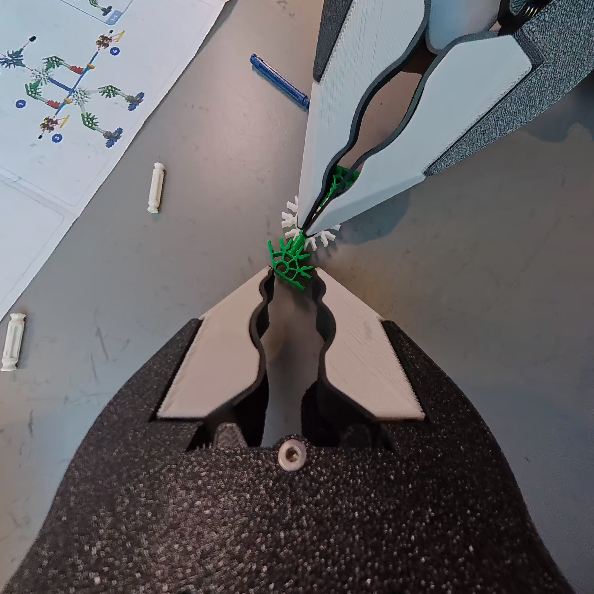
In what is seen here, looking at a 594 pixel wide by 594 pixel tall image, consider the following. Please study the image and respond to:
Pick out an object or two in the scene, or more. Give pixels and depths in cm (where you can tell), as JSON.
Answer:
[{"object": "grey tabletop", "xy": [482, 289], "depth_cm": 16.1}, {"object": "white snowflake hub", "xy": [290, 221]}, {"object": "blue rod", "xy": [279, 80], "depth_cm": 17.5}]

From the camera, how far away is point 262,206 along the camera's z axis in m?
0.17

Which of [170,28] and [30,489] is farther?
[170,28]

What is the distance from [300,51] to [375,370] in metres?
0.23

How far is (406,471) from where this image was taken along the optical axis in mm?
50

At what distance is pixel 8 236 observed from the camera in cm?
16.0

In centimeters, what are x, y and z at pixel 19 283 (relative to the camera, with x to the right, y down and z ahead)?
(-17.3, -0.9, 15.6)

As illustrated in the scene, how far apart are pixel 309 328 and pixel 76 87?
0.772 ft

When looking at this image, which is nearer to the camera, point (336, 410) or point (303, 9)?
point (336, 410)

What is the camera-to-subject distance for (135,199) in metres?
0.17

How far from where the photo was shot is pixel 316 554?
0.131 ft

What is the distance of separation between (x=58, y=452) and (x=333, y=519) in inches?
7.12

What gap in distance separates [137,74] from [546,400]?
34.9cm

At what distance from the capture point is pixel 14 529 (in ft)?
0.45

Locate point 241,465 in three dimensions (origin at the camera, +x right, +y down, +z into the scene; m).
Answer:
(-0.011, 0.034, 0.050)

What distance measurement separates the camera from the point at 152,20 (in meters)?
0.18

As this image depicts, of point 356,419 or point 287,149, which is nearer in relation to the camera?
point 356,419

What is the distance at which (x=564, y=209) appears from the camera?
0.17 m
